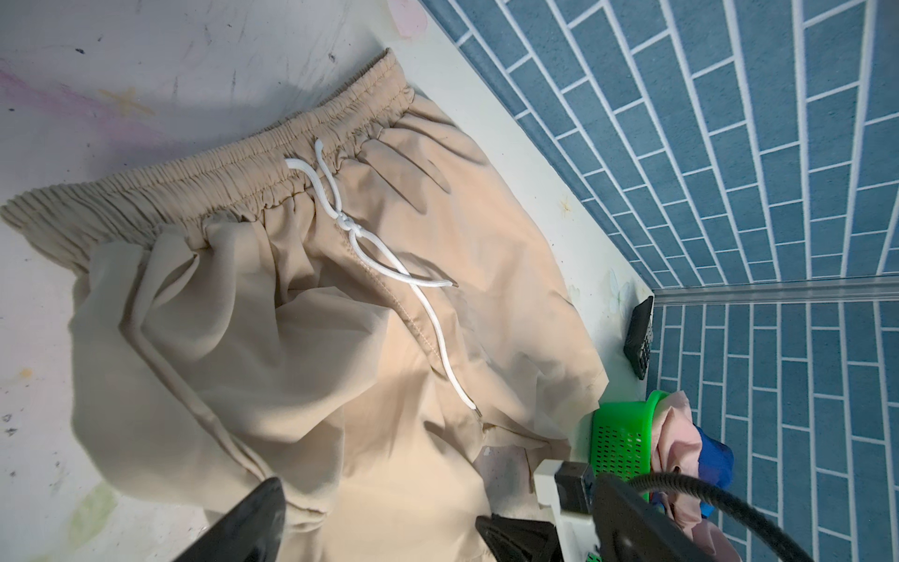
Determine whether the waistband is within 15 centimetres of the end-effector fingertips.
No.
